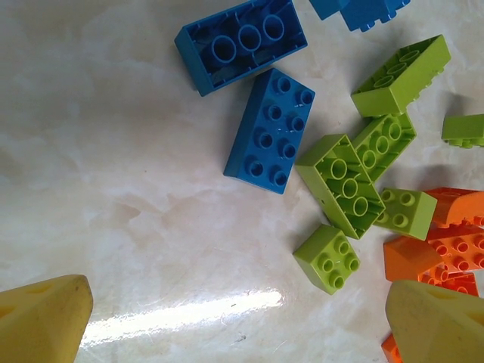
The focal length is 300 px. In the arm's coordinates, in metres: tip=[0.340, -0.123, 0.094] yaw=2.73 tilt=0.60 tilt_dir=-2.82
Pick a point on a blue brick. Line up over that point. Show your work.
Blue brick: at (268, 139)
Where the gripper would land: (173, 237)
Offset right in the picture: about 0.046 m
Offset up in the picture: about 0.053 m
Picture right, in the arm's axes = (cos(yaw), sin(yaw)) = (cos(2.73), sin(2.73)) = (-0.916, 0.400)
Picture up, in the arm's axes = (-sin(yaw), cos(yaw)) = (-0.400, -0.916)
Move = offset right * picture right + offset up * picture up = 0.046 * (-0.916, 0.400) + 0.053 * (-0.400, -0.916) = (-0.063, -0.030) m
New position = tip + move = (0.340, -0.123) + (-0.063, -0.030) = (0.277, -0.153) m
Distance to move = sqrt((-0.063)^2 + (-0.030)^2) = 0.070 m
Lined up before the move (within 0.02 m)? 0.070 >= 0.02, so no
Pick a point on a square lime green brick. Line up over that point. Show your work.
Square lime green brick: at (407, 215)
Where the gripper would land: (173, 237)
Offset right in the picture: about 0.157 m
Offset up in the picture: about 0.004 m
Picture right, in the arm's axes = (cos(yaw), sin(yaw)) = (cos(2.73), sin(2.73)) = (-0.916, 0.400)
Picture up, in the arm's axes = (-sin(yaw), cos(yaw)) = (-0.400, -0.916)
Move = offset right * picture right + offset up * picture up = 0.157 * (-0.916, 0.400) + 0.004 * (-0.400, -0.916) = (-0.145, 0.059) m
New position = tip + move = (0.340, -0.123) + (-0.145, 0.059) = (0.195, -0.064) m
Distance to move = sqrt((-0.145)^2 + 0.059^2) = 0.157 m
Lined up before the move (within 0.02 m)? 0.157 >= 0.02, so no
